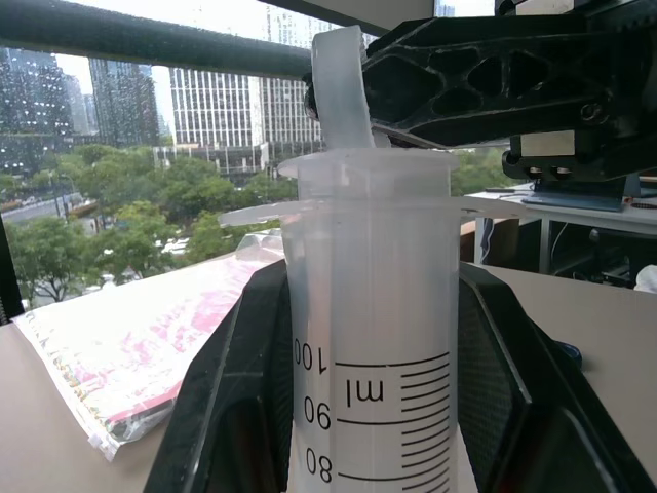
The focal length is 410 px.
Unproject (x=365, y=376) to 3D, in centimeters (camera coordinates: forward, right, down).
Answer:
(7.2, 0.7, 2.3)

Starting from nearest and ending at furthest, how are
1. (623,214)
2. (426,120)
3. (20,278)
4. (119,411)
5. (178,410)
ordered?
(178,410)
(426,120)
(119,411)
(20,278)
(623,214)

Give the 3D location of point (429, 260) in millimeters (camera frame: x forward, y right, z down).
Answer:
(74, 18, 2)

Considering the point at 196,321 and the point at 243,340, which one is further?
the point at 196,321

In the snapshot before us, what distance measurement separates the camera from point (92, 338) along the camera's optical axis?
0.352m

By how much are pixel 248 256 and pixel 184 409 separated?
499mm

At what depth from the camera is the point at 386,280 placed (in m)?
0.072

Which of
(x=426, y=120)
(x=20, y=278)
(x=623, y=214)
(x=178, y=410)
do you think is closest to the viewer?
(x=178, y=410)

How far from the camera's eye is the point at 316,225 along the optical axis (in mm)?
75

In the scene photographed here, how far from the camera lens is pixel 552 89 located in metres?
0.089

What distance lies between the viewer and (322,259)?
0.074 m

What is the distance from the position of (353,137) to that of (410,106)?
1.6cm

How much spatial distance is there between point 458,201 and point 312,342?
3.8cm

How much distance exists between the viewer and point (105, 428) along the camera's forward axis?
263 millimetres

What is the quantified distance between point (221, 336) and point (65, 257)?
0.849m

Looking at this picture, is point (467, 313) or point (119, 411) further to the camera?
point (119, 411)

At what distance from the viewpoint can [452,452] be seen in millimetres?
82

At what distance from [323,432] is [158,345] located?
12.08 inches

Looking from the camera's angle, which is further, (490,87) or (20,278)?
(20,278)

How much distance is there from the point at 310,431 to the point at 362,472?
0.040 feet

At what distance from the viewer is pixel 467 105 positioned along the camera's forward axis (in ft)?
0.278

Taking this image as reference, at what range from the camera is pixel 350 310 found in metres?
0.072

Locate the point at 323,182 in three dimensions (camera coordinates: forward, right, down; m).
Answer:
(0.075, -0.001, -0.012)
